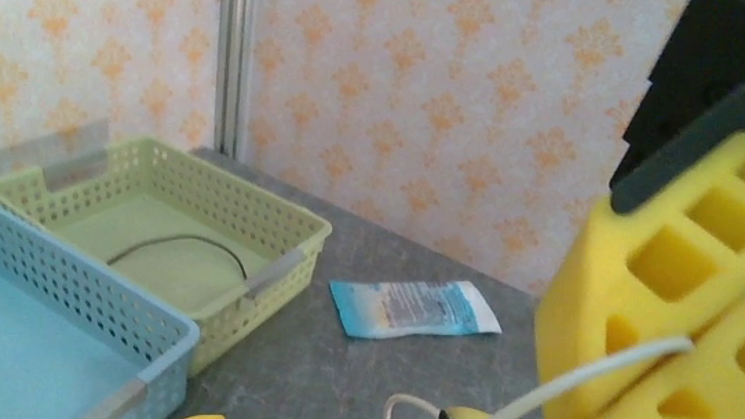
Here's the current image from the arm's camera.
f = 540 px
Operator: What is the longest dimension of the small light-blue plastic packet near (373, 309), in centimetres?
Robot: 17.4 centimeters.
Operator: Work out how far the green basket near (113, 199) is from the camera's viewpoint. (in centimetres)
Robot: 66.9 centimeters.
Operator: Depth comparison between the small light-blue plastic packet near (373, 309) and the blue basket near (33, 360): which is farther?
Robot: The small light-blue plastic packet.
